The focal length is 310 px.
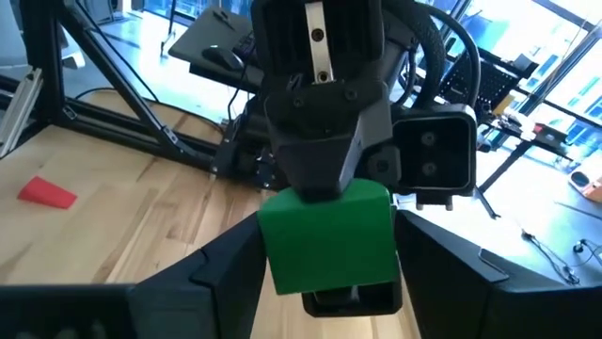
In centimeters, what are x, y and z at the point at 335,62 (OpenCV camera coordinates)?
(1.5, -5.4, 15.4)

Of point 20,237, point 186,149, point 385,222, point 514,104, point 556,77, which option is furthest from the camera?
point 514,104

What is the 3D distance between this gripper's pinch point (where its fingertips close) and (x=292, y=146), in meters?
0.033

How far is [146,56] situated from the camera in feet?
8.796

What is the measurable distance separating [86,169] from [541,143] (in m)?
3.044

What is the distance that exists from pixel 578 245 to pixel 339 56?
414.2 centimetres

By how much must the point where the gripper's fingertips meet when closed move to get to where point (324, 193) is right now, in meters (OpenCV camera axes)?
(-0.005, -0.012, -0.021)

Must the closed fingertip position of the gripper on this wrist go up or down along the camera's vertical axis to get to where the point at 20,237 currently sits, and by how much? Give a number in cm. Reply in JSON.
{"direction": "down", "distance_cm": 7.0}

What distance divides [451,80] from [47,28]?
2.240m

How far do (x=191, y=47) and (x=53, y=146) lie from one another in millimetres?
505

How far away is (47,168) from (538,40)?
15.694ft

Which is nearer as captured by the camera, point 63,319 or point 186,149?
point 63,319

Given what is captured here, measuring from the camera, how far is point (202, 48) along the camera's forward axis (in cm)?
92.6

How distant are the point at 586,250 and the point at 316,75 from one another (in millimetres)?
4143

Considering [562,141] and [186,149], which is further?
[562,141]

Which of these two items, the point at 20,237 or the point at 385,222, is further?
the point at 20,237

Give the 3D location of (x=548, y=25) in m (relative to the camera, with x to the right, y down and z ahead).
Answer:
(2.842, -1.696, 3.552)

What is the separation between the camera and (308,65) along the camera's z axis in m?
0.159

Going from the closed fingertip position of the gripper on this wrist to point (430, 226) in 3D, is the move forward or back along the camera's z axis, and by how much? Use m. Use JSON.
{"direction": "back", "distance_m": 0.019}

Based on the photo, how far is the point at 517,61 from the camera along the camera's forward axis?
7.139 ft

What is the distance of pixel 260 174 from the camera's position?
641 millimetres

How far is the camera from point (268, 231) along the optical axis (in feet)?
0.305

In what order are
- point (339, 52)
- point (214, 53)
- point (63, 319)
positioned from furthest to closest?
point (214, 53) → point (339, 52) → point (63, 319)

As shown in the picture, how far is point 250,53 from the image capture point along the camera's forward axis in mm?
920

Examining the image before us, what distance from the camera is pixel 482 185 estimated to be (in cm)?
327.4

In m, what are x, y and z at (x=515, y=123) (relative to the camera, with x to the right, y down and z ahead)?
(1.792, -0.399, 2.594)

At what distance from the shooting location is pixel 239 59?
896 mm
